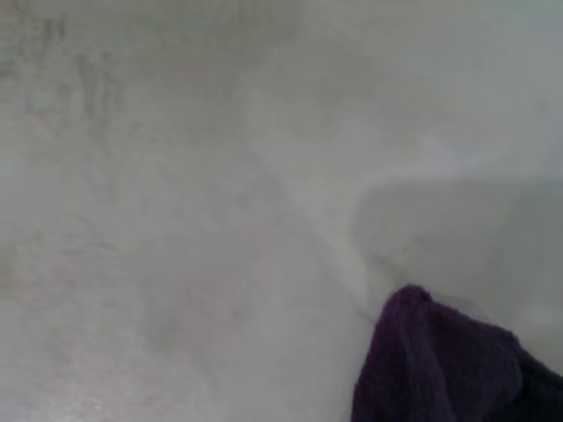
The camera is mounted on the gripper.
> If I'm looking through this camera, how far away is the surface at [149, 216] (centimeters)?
19.3 centimeters
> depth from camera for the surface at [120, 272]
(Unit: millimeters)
188 millimeters
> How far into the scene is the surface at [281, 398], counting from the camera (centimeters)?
19.1 centimeters
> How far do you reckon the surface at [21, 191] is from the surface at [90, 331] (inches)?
2.2 inches
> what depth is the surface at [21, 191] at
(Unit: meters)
0.189 meters
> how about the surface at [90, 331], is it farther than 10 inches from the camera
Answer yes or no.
No
